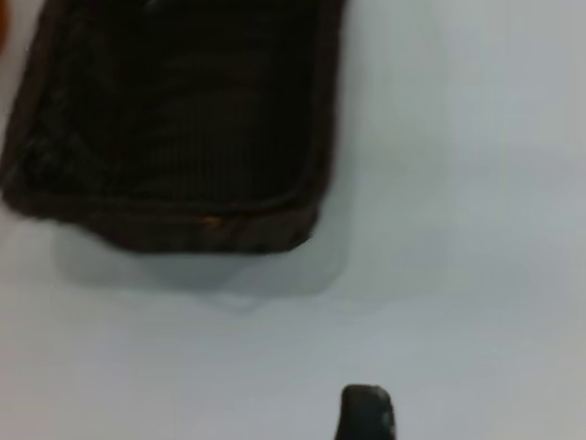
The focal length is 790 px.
(1) Which one is farther, camera-wise: point (204, 212) or the black basket seen at (186, 76)?
Solution: the black basket seen at (186, 76)
(2) What is the depth value of point (267, 306)? I need it in centimeters.
Solution: 50.4 centimetres
(3) What's the camera's distance to point (364, 301)? I need it in centimeters.
Solution: 50.1 centimetres
(4) Between the black basket seen at (186, 76) and point (165, 417), how far is it? I need it in centimeters.
Solution: 26.0 centimetres
(5) Let me know the depth of point (72, 95). I need it in centimeters.
Solution: 51.3 centimetres
(6) how far away is point (461, 100) from the camera in this shot
I need it in centimeters.
Solution: 56.9 centimetres
